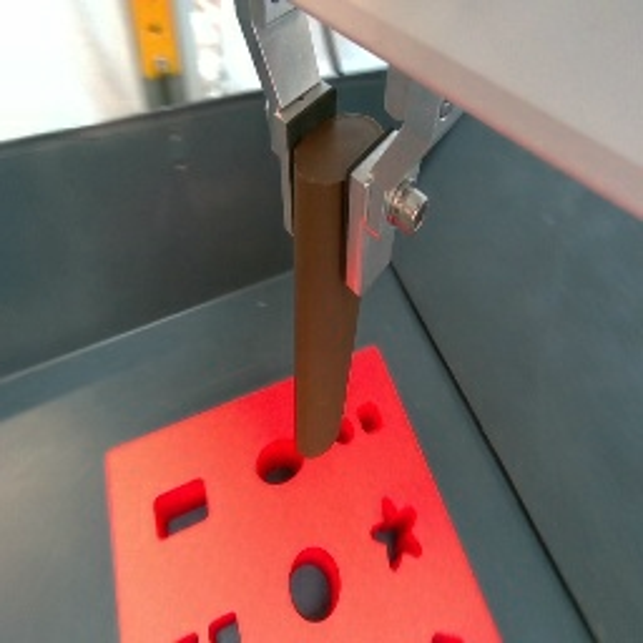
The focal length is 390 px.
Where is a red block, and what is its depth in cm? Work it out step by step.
Location: (177, 581)
Edges: (120, 613), (439, 492)
Span in the image = sqrt((439 - 120)^2 + (613 - 492)^2) = 341 px
Real span ≈ 22.9 cm
Depth = focal length * real span / span in the image = 390 * 22.9 / 341 = 26.2 cm
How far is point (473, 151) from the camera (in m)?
0.416
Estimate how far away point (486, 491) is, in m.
0.358
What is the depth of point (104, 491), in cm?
32.1
